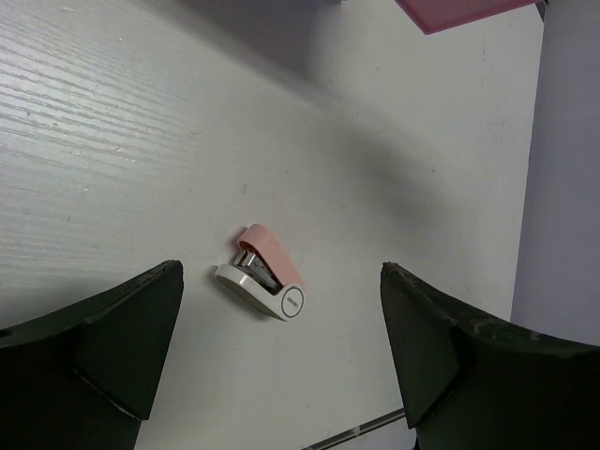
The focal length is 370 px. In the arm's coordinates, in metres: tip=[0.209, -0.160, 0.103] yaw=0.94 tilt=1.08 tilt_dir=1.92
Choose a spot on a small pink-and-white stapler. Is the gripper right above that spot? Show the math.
Small pink-and-white stapler: pixel (267, 286)
Going straight down, the gripper lands at: (170, 250)
Gap right in the picture ≈ 0.057 m
Gap up in the picture ≈ -0.027 m
Picture right, in the arm's axes = (cos(yaw), sin(yaw)) = (cos(0.94), sin(0.94)) = (0.590, 0.808)
Picture up, in the arm's axes = (-sin(yaw), cos(yaw)) = (-0.808, 0.590)
Move = gap right × picture right + gap up × picture up = 0.057 × (0.590, 0.808) + (-0.027) × (-0.808, 0.590) = (0.055, 0.030) m
New position = tip + move = (0.209, -0.160) + (0.055, 0.030) = (0.264, -0.130) m
Length of the move = √(0.055² + 0.030²) = 0.063 m
Lined up (within 0.02 m)? 0.063 ≥ 0.02, so no
